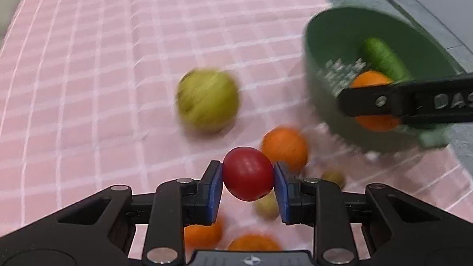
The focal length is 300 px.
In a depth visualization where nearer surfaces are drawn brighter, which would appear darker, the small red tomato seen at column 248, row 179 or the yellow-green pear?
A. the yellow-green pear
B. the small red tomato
A. the yellow-green pear
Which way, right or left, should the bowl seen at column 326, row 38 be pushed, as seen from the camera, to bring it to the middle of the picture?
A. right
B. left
B. left
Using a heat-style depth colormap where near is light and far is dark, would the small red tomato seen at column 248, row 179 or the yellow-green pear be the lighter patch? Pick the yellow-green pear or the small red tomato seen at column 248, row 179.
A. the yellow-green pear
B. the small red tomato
B. the small red tomato
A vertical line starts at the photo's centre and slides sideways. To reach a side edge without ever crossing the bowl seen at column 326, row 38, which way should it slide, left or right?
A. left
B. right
A. left
